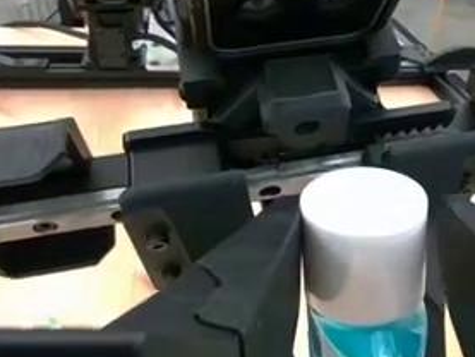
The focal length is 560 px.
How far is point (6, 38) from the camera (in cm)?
64.5
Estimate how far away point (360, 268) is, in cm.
9.4
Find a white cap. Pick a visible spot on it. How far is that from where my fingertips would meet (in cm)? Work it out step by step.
Where the fingertips would meet: pixel (368, 215), depth ≈ 10.9 cm
White cap: pixel (364, 203), depth ≈ 9.9 cm
Forward = object depth - fingertip depth = 9.9 - 10.9 = -1.0 cm
Right of the fingertips ≈ -0.2 cm
Down from the fingertips ≈ -0.4 cm
Total distance = √(forward² + right² + down²) = √((-1.0)² + (-0.2)² + (-0.4)²) = 1.1 cm
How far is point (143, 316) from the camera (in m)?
0.061
